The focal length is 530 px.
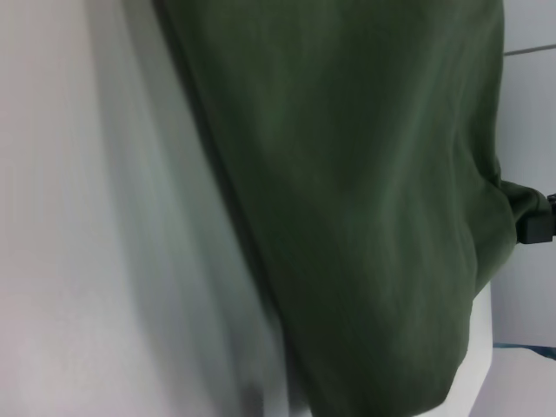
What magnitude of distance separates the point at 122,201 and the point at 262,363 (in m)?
0.088

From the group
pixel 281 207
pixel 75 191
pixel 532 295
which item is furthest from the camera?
pixel 532 295

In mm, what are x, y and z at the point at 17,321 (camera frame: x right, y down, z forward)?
(-52, 23, 110)

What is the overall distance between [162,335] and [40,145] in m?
0.061

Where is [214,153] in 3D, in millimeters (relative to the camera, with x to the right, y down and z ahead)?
(-18, -19, 170)

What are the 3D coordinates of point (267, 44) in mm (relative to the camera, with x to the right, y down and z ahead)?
(-1, -47, 149)

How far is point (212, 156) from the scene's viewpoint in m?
0.169

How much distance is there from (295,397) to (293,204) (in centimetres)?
9.5

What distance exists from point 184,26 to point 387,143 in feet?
0.228

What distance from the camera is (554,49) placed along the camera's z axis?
25.19 inches

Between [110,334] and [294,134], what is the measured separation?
0.240 ft

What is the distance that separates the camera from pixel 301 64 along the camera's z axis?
0.513 ft

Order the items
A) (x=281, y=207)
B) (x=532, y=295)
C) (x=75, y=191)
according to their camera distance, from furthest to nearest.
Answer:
(x=532, y=295)
(x=281, y=207)
(x=75, y=191)

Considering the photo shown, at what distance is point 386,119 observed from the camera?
0.544ft

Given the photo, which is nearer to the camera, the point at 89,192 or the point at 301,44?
the point at 89,192

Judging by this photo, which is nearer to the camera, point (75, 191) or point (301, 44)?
point (75, 191)

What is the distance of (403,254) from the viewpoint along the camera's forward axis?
6.75 inches

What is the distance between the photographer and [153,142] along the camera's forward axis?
146 millimetres

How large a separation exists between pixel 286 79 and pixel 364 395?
10.5 cm

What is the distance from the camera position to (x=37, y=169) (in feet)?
0.378

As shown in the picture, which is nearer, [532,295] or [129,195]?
[129,195]

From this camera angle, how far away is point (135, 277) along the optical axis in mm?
139

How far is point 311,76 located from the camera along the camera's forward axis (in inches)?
6.22
